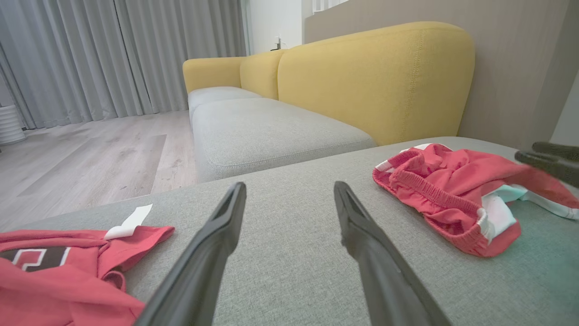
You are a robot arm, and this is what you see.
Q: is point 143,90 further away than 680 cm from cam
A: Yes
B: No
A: B
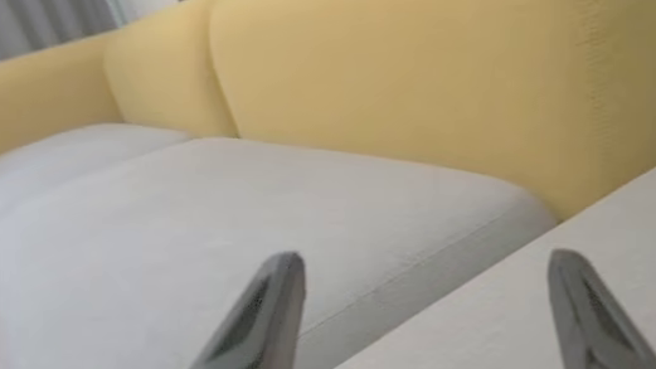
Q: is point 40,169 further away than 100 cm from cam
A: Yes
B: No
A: A
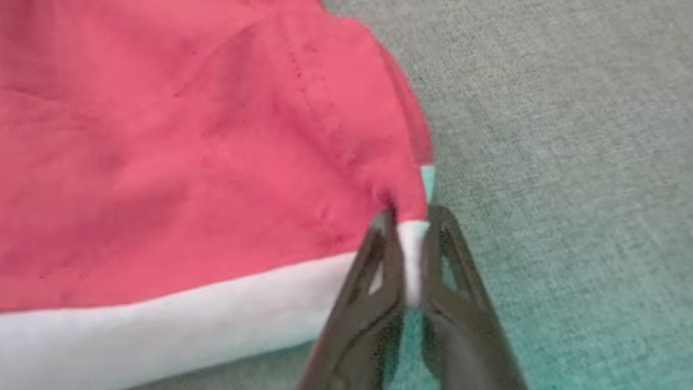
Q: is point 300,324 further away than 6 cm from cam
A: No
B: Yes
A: B
